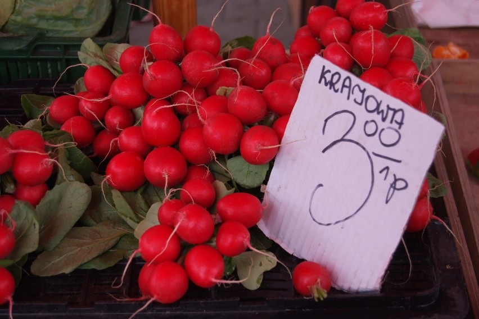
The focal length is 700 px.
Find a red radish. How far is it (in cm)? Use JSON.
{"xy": [240, 208], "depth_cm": 47.8}
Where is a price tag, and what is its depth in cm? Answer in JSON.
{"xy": [347, 175], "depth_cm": 46.9}
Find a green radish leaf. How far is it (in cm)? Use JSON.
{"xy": [77, 249], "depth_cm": 50.4}
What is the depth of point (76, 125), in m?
0.561
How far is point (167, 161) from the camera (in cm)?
51.0
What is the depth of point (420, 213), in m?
0.509
